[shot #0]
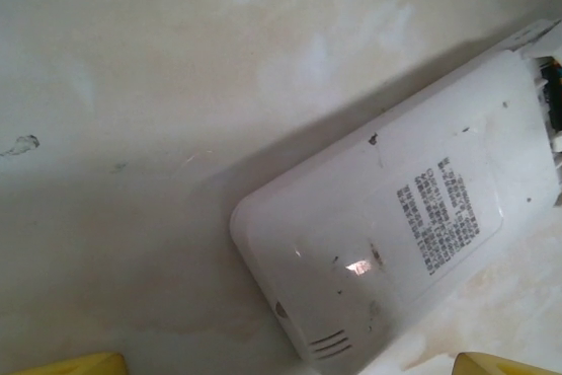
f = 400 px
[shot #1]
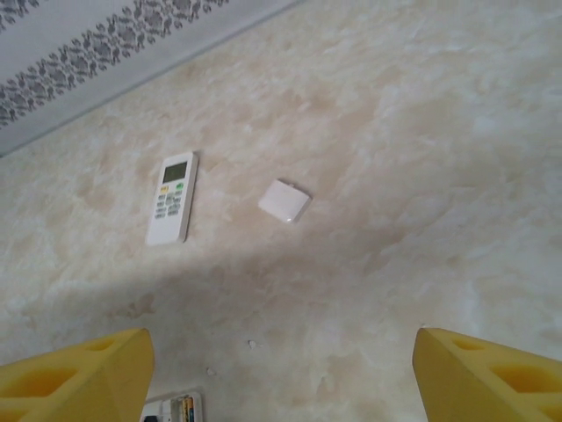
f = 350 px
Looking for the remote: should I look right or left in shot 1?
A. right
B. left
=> B
